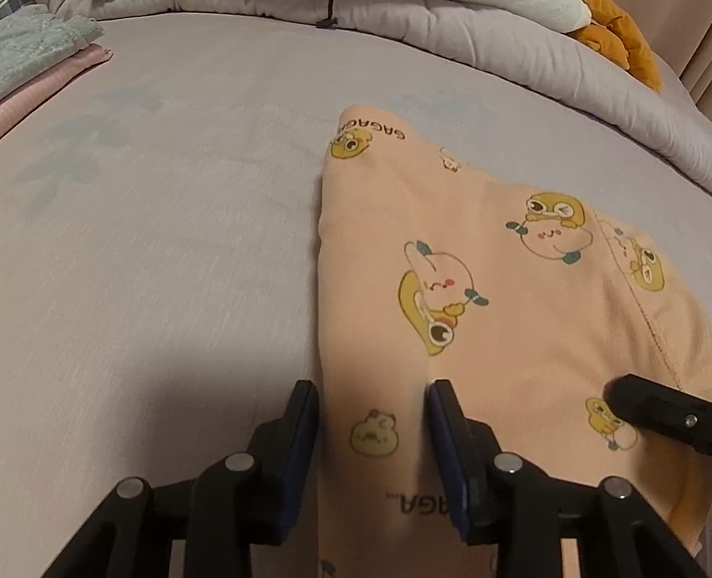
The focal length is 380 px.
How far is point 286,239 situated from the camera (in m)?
0.17

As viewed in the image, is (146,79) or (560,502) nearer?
(560,502)

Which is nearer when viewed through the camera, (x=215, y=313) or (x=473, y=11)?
(x=215, y=313)

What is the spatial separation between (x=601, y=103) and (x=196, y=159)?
0.45m

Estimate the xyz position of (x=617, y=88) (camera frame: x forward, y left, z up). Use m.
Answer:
(0.337, -0.326, 0.259)

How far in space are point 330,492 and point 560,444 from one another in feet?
0.27

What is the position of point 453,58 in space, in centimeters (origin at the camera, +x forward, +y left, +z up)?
(36.6, -11.0, 27.0)

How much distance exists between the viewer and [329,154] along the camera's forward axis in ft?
0.54

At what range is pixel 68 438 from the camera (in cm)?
9.8

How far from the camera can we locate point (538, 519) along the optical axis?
0.06m

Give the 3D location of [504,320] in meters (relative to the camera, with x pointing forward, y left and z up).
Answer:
(0.140, -0.059, -0.012)

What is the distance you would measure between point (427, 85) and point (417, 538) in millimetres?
338

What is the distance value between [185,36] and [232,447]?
39.4cm

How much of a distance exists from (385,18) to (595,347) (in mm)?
402

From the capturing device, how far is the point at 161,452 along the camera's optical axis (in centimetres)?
10.5

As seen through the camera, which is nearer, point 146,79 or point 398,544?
point 398,544

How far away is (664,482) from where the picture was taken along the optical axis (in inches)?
3.87

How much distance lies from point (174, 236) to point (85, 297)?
50mm

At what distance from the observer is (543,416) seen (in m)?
0.12

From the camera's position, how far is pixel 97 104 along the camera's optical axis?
8.27 inches

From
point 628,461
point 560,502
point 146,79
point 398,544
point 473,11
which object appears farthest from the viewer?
point 473,11

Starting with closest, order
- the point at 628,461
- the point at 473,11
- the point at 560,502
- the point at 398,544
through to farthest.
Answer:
the point at 560,502 < the point at 398,544 < the point at 628,461 < the point at 473,11

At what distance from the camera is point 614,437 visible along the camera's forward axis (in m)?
0.11
